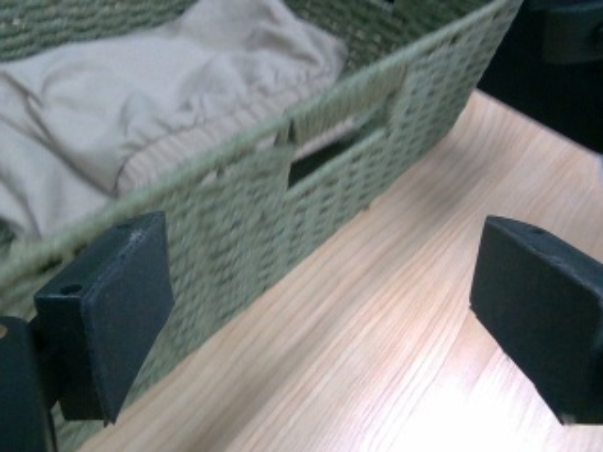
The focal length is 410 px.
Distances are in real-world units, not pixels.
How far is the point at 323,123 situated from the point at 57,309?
0.421 feet

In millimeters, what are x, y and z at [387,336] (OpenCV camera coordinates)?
(48, 63, 234)

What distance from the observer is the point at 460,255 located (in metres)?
0.28

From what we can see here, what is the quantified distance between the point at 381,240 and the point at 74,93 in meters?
0.22

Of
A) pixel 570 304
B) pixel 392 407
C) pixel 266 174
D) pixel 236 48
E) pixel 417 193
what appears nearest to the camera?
pixel 570 304

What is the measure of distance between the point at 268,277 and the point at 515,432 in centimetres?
15.0

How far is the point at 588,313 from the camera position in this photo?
0.07 metres

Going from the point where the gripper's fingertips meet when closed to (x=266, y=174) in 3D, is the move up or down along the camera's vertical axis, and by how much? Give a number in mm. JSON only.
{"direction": "up", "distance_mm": 28}

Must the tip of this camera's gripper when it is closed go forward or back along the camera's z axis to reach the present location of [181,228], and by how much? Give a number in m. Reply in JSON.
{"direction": "forward", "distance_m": 0.024}

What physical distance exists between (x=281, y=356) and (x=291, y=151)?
112mm

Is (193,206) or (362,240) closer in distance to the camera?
(193,206)

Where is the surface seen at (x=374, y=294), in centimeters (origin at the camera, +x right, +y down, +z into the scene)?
(4.4, 4.2, 25.0)

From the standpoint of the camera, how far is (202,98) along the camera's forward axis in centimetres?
25.5

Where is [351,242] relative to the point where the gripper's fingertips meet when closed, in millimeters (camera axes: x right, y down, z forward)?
(28, 3, 158)

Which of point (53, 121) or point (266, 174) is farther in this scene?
point (53, 121)

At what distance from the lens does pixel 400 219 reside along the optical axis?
0.957 feet

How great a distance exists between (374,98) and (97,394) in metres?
0.17

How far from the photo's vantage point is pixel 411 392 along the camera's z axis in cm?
21.6

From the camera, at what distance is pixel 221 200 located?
146mm

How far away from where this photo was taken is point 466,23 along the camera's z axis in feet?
0.75

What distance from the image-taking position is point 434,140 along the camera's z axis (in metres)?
0.33

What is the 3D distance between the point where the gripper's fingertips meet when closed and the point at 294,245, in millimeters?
114

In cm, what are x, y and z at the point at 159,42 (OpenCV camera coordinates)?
(-11.9, -15.4, 33.6)

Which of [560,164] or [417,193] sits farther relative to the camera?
[560,164]

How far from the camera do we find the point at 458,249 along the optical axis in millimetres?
284

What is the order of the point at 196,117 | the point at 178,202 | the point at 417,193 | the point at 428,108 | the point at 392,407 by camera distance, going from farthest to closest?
the point at 417,193
the point at 428,108
the point at 196,117
the point at 392,407
the point at 178,202

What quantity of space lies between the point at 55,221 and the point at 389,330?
0.18 m
